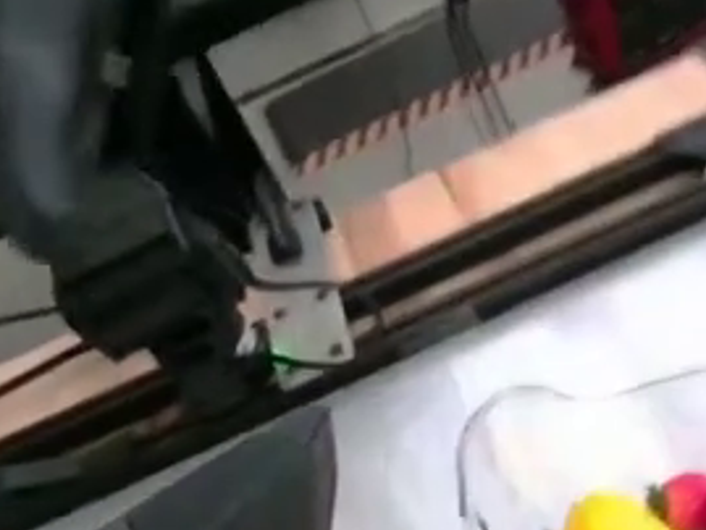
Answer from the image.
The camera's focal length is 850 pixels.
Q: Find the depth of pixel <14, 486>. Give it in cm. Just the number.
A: 54.9
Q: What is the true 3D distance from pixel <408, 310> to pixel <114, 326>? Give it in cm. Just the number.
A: 21.2
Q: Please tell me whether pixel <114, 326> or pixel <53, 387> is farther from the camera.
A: pixel <53, 387>
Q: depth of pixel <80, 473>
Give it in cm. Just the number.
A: 57.1
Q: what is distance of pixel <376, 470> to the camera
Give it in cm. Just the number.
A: 51.0
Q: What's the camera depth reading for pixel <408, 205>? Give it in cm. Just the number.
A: 70.6
